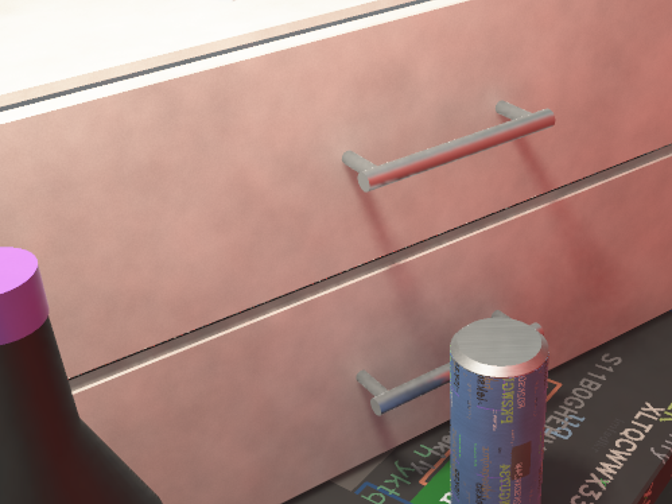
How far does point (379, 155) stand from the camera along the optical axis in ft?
1.826

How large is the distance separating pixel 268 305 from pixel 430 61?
161mm

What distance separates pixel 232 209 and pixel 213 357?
0.086 metres

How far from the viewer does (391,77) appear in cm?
53.9

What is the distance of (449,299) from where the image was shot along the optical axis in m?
0.635

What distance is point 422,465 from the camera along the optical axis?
0.657 metres

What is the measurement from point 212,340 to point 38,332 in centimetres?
23.5

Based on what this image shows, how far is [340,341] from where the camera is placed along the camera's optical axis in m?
0.598

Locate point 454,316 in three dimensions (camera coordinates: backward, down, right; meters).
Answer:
(-0.644, 0.041, 0.076)

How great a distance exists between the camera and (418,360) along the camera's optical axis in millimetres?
642

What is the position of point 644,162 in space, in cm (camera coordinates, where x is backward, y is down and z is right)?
(-69.3, -6.1, 21.2)

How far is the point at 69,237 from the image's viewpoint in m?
0.474

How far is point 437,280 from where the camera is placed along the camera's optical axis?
2.041ft
